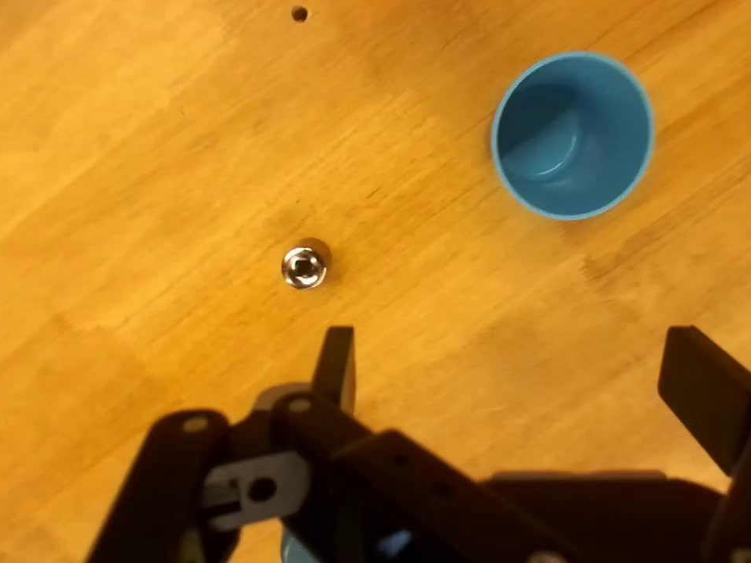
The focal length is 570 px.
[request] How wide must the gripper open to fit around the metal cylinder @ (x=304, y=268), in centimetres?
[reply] 2.9 centimetres
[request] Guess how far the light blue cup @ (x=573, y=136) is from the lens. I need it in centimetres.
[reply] 34.7 centimetres
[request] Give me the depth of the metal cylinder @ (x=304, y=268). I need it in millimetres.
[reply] 355 millimetres
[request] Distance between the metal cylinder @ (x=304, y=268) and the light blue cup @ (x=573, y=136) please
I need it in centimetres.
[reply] 18.2 centimetres
